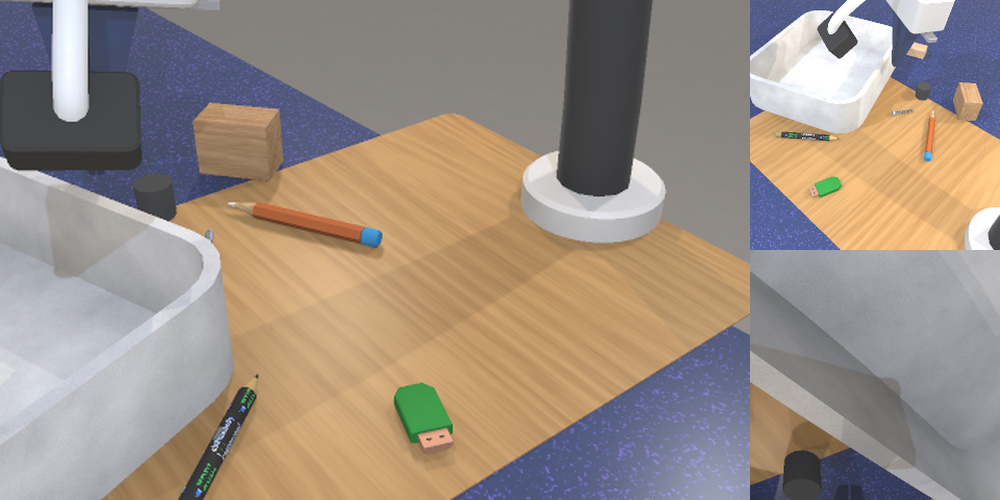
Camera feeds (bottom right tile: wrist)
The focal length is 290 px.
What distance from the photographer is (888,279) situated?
125mm

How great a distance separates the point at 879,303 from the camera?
0.130m

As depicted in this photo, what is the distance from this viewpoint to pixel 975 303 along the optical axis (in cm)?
13.8

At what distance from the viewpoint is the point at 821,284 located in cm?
12.0

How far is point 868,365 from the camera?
0.146 meters

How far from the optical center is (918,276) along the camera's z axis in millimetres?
126

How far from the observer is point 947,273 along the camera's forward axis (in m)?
0.127

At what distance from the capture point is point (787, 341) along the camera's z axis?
0.090 m
